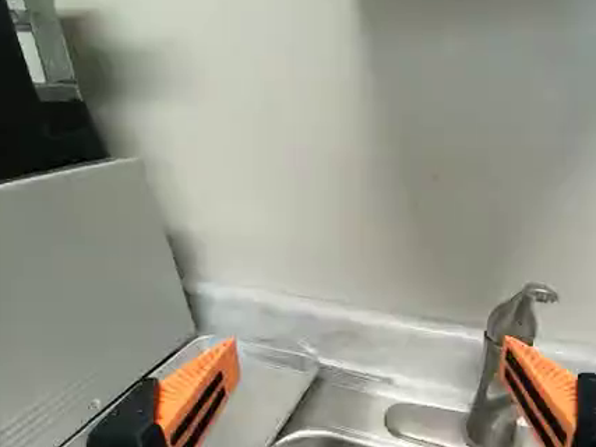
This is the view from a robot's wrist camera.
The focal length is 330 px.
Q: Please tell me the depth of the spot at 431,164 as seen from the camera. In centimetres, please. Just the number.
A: 38
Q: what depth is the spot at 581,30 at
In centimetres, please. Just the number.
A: 28
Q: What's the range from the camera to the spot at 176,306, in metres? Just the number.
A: 0.56
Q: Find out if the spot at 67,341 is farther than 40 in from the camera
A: no
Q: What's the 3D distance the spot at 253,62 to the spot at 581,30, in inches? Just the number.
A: 14
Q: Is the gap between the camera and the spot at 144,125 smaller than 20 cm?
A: no
